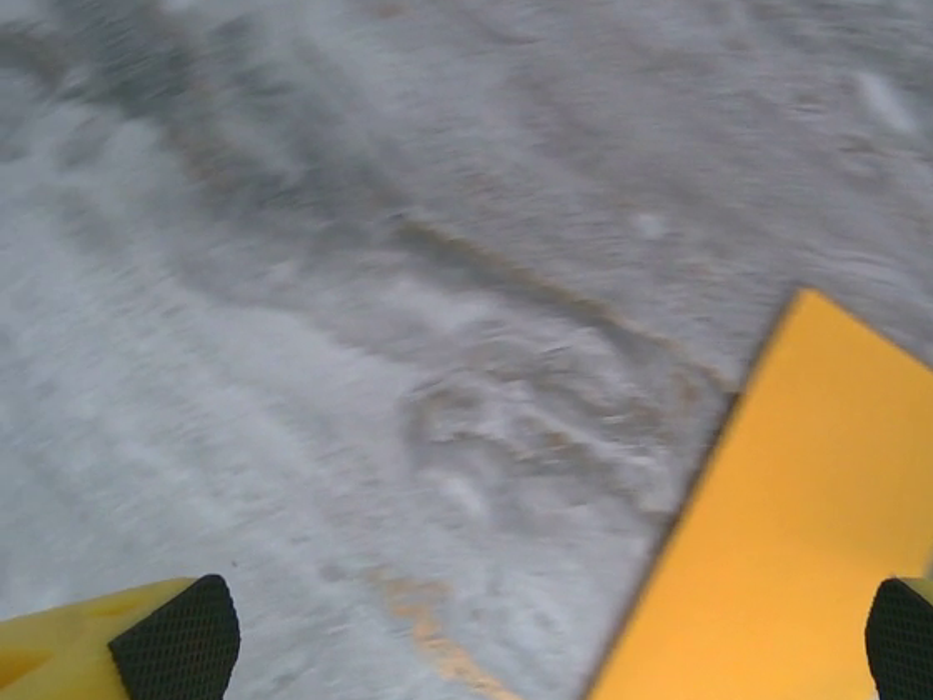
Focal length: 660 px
Input: How far left or right of the fingertips is the orange sheet seen at x=830, y=484? Use a full sentence.
Output: Relative to the jaws, the side-to-side position of the orange sheet seen at x=830, y=484 is 0.104 m to the right.
Input: Estimate how much forward motion is left before the fingertips draw level with the orange sheet seen at x=830, y=484. Use a full sentence.
Output: Depth-wise, along the approach, the orange sheet seen at x=830, y=484 lies in front of the fingers by 0.132 m.
